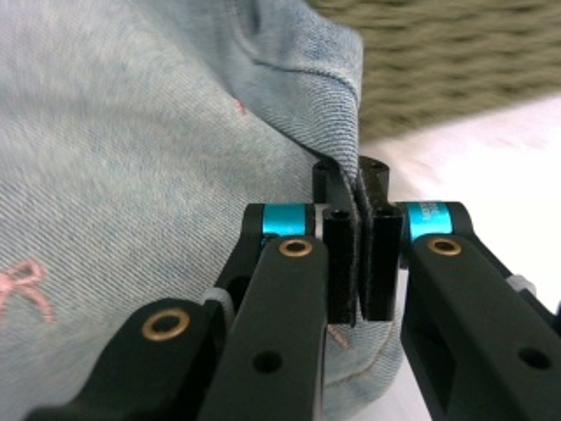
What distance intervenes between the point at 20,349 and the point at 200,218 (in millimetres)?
58

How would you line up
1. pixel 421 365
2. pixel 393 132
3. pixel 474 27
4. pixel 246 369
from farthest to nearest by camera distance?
pixel 393 132 → pixel 474 27 → pixel 421 365 → pixel 246 369

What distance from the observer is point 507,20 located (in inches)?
5.93

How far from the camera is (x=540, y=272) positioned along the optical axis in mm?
136

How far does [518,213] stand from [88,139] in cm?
16.3

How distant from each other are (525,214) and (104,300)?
15.8cm

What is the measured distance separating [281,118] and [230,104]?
0.062 feet

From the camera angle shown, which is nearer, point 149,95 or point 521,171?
point 149,95

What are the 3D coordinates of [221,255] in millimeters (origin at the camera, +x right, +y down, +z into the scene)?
(-18, 14, 121)

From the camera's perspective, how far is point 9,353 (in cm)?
10.6

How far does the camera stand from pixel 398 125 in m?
0.18

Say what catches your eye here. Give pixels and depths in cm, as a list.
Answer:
- denim [121, 158]: 12.4 cm

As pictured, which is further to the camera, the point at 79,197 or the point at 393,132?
the point at 393,132

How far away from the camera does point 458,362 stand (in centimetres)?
5.6

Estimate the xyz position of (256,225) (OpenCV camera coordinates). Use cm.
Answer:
(-0.5, 0.3, 9.0)

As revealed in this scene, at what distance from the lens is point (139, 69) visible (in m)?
0.13

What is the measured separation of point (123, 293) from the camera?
4.40 inches

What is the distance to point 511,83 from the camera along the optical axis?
0.567 ft
